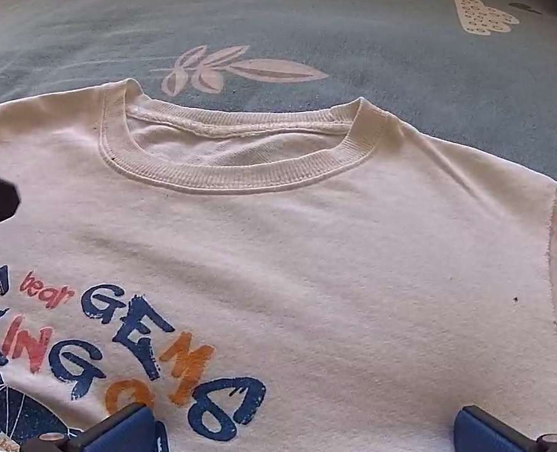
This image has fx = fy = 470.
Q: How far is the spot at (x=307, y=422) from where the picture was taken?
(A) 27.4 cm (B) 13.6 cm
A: (B)
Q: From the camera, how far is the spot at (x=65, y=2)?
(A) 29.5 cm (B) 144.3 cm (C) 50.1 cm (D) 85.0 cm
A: (C)
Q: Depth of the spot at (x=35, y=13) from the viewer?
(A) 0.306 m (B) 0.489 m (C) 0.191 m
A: (B)
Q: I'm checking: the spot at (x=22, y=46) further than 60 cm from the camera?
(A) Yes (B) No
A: (B)
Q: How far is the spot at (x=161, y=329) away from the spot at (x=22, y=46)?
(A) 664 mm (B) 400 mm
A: (B)
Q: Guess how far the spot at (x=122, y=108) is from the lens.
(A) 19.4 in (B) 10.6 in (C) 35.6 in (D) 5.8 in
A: (B)
